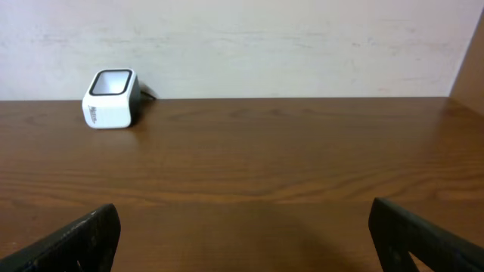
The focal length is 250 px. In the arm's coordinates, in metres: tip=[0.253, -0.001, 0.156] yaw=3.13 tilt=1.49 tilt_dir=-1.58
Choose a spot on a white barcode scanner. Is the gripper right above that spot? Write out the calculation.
White barcode scanner: at (111, 97)
Where the gripper would land: below the image
Error right in the image ≈ -0.245 m
Error up in the image ≈ 0.366 m
Image right, in the arm's axes = (cos(yaw), sin(yaw)) = (cos(3.13), sin(3.13)) = (-1.000, 0.012)
Image up, in the arm's axes = (-sin(yaw), cos(yaw)) = (-0.012, -1.000)
Move = error right * image right + error up * image up = -0.245 * (-1.000, 0.012) + 0.366 * (-0.012, -1.000) = (0.241, -0.369) m
Target = tip + move = (0.253, -0.001) + (0.241, -0.369) = (0.494, -0.370) m
Distance to move = sqrt(0.241^2 + (-0.369)^2) = 0.441 m
Lined up (within 0.02 m)? 0.441 >= 0.02, so no
